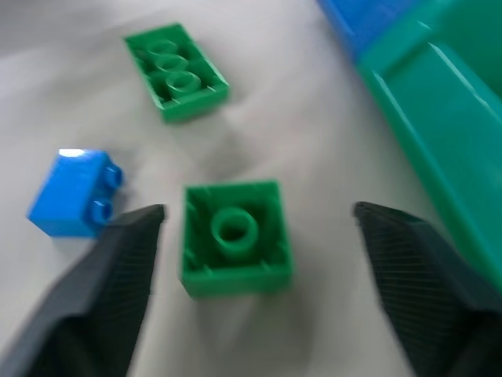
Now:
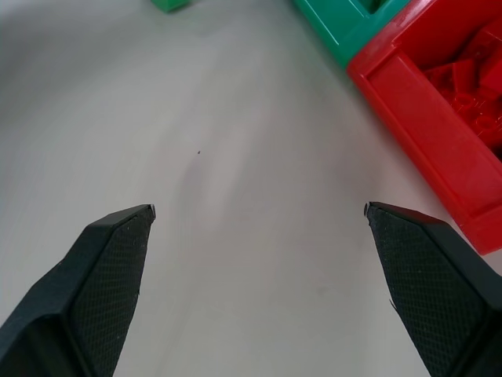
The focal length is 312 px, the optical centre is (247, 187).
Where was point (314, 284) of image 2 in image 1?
out of view
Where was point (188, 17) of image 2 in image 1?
[208, 124]
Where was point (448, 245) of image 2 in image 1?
on the gripper
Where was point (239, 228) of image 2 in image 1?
out of view
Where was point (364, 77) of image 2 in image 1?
moved
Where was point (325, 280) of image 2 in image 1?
out of view
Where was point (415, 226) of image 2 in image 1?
on the gripper
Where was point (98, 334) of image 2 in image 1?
on the gripper
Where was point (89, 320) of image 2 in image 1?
on the gripper
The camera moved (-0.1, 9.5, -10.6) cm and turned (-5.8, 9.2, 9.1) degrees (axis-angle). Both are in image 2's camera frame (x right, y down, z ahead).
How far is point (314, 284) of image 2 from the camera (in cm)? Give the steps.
Match in image 1: out of view, so can't triangulate
Depth by eye ≈ 14.7 cm
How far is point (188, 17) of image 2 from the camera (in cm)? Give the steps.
Match in image 1: (208, 124)
Lens distortion: small
With the camera's turn undone = (208, 124) rotated by (5.8, -9.2, -9.1) degrees = (141, 99)
Shift in y = 99 - 17 = 82 px
Pixels from centre = 99 - 187 = -88 px
Depth = (focal length * move down - pixels from centre * move ahead) / shift = (312 * 9.5 - (-88) * (-10.6)) / 82 = (2964 - 932.8) / 82 = 2031.2 / 82 = 24.8 cm
